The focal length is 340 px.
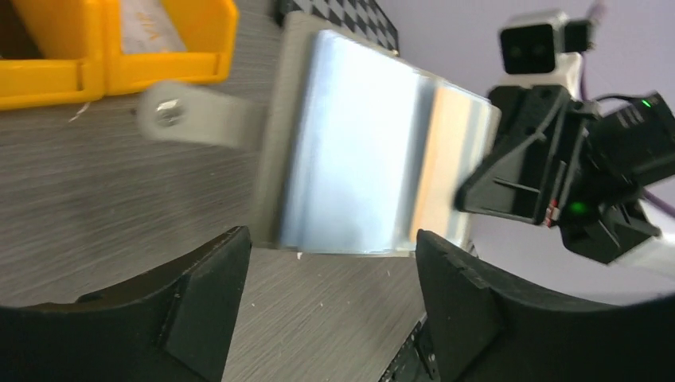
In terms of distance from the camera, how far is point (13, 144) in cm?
22.3

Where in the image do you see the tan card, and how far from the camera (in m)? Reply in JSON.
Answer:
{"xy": [442, 160], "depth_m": 0.197}

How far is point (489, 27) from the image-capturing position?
2.314 feet

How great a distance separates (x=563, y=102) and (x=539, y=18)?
0.067 m

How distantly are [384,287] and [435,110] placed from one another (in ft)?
1.193

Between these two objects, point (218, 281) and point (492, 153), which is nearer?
point (218, 281)

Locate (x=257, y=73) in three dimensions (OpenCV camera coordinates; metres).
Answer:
(-0.099, -0.147, 0.425)

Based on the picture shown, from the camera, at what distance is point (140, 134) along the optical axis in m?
0.289

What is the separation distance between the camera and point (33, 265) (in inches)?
8.38

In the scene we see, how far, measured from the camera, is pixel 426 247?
12.9 cm

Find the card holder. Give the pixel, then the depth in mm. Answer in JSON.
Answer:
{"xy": [274, 143], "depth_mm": 144}

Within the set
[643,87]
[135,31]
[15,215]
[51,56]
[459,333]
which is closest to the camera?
[459,333]

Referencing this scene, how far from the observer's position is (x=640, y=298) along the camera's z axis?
2.220ft

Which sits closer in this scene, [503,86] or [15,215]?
[15,215]

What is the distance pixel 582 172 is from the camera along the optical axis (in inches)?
12.17

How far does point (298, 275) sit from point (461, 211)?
0.218 m

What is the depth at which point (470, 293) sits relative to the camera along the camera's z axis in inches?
3.46

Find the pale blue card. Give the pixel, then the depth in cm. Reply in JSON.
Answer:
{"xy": [350, 160], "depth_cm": 16.0}

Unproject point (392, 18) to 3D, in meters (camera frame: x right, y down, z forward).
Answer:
(0.131, -0.410, 0.811)

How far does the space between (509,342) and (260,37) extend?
46.6 centimetres
